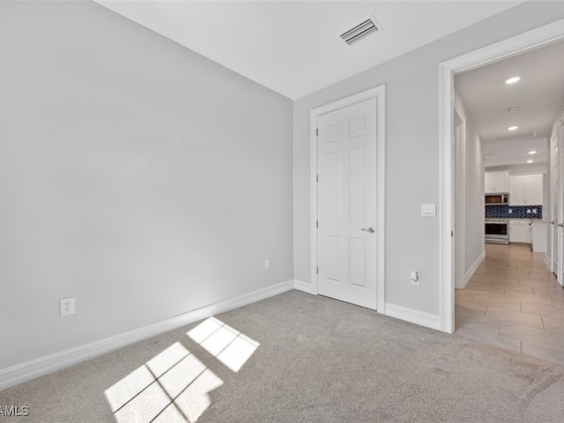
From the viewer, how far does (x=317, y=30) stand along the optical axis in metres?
2.33

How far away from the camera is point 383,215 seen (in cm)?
282

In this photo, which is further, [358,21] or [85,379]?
[358,21]

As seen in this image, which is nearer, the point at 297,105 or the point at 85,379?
the point at 85,379

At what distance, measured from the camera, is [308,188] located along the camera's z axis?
3.60 meters

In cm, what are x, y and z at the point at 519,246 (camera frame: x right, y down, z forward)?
(694, 103, 775)

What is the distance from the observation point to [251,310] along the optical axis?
295 cm

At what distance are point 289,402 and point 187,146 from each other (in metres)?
2.29

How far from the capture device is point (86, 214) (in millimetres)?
1972

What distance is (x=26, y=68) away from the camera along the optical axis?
5.69ft

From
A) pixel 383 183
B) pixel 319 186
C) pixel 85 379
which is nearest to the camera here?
pixel 85 379

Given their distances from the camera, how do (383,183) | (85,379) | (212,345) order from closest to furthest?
(85,379) < (212,345) < (383,183)

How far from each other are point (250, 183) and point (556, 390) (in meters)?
2.97

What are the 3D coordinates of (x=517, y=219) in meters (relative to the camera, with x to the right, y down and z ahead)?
(7.38, 0.26, 8.32)

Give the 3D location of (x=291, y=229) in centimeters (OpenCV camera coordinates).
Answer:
(13, 26, 377)

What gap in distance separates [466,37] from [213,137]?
2499mm

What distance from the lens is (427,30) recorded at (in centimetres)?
234

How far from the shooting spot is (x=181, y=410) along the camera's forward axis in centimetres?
147

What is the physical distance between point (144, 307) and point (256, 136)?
2225 mm

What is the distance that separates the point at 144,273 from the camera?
2274mm

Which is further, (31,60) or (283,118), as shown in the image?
(283,118)

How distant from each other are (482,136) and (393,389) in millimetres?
6103

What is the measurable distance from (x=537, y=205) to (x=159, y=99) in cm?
1073
